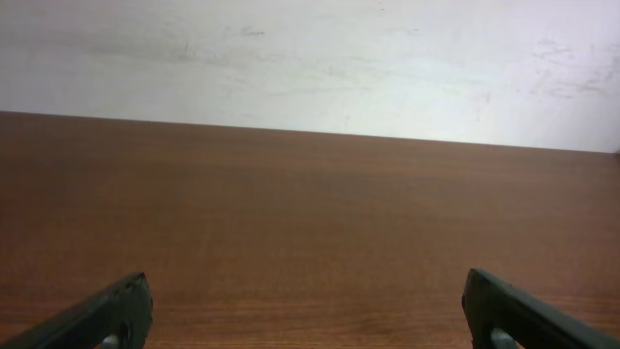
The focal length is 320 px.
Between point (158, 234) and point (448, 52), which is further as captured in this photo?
point (448, 52)

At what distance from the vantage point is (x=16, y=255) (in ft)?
1.003

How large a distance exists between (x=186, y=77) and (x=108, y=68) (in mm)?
129

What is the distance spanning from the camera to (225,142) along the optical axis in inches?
21.93

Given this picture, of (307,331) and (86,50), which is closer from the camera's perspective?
(307,331)

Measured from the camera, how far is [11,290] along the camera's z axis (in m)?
0.272

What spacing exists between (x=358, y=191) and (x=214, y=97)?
0.317m

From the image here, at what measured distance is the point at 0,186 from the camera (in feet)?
1.286

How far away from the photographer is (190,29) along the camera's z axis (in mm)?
526

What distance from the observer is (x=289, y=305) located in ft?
0.949

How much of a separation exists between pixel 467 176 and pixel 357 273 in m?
0.318

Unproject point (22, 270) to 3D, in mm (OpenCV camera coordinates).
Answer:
(-262, 88, 291)

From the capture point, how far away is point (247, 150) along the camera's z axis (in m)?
0.540

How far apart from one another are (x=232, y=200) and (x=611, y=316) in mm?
425

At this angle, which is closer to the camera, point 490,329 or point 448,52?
point 490,329

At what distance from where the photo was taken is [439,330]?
0.283 metres

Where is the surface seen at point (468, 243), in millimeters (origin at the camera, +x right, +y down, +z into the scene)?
(193, 84, 391)

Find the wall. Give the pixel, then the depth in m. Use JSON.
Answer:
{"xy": [309, 54], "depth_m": 0.559}
